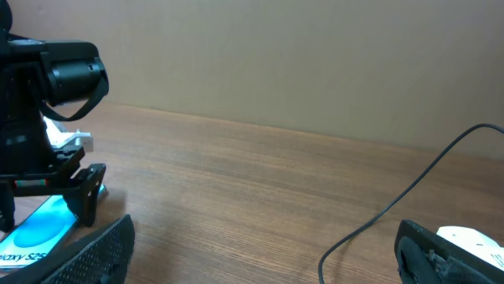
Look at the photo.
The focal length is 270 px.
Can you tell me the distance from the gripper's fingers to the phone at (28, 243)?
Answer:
Roughly 341 millimeters.
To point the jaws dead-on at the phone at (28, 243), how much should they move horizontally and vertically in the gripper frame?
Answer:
Left 261 millimeters, then down 163 millimeters.
